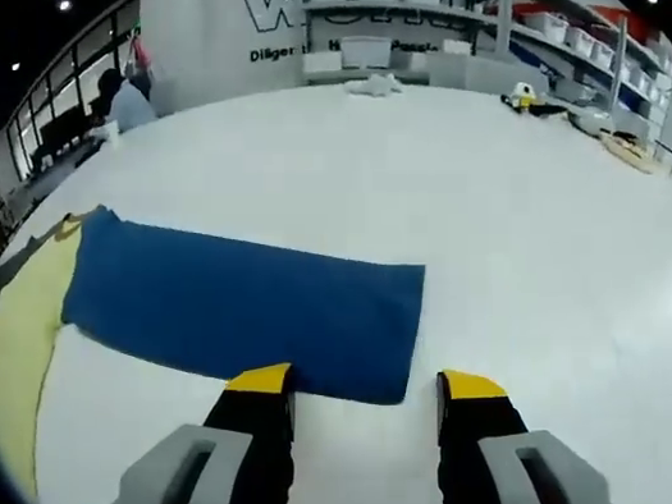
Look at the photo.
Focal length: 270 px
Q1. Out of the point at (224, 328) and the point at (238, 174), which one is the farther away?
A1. The point at (238, 174).

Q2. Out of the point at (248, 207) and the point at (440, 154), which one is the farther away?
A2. The point at (440, 154).

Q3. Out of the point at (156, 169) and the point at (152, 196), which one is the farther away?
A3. The point at (156, 169).

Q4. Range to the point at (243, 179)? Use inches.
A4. 12 inches.

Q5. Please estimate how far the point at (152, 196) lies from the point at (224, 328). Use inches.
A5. 10 inches.

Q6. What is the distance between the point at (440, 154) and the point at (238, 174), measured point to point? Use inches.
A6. 10 inches.

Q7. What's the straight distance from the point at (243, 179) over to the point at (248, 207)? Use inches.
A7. 3 inches.

